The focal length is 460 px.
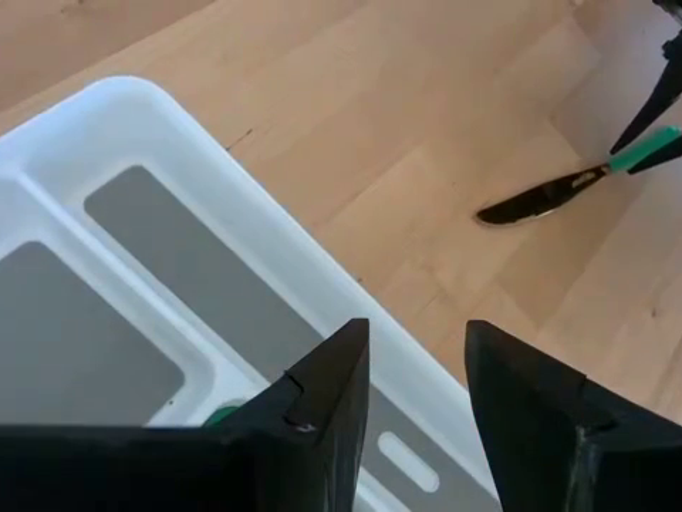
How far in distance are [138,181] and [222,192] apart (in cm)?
4.7

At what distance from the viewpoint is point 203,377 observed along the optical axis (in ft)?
0.651

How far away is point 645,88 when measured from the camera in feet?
1.257

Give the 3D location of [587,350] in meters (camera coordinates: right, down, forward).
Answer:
(0.166, 0.063, 0.300)

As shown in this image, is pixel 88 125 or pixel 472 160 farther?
pixel 472 160

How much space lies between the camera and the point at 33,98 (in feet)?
0.754

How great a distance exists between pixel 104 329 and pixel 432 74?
25.2 cm

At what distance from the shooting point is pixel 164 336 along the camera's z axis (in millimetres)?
220

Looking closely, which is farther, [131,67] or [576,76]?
[576,76]

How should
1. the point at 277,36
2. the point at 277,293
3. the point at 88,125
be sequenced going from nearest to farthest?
the point at 88,125, the point at 277,293, the point at 277,36

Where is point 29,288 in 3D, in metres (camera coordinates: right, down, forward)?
(-0.138, 0.014, 0.208)

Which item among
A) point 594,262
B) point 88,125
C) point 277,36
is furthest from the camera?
point 594,262

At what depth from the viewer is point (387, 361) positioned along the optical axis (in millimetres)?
228

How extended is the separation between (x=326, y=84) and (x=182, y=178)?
110 millimetres

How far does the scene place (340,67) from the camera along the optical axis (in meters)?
0.289

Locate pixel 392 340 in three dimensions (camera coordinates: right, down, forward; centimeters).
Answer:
(2.5, 4.1, 22.0)

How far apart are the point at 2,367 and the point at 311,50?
0.232 meters

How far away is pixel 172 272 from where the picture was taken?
227mm

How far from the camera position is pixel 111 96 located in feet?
0.635

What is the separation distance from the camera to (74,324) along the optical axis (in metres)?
0.210

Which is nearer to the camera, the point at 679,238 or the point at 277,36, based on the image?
the point at 277,36

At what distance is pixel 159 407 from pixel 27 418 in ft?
0.169

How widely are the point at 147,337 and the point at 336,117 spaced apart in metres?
0.163
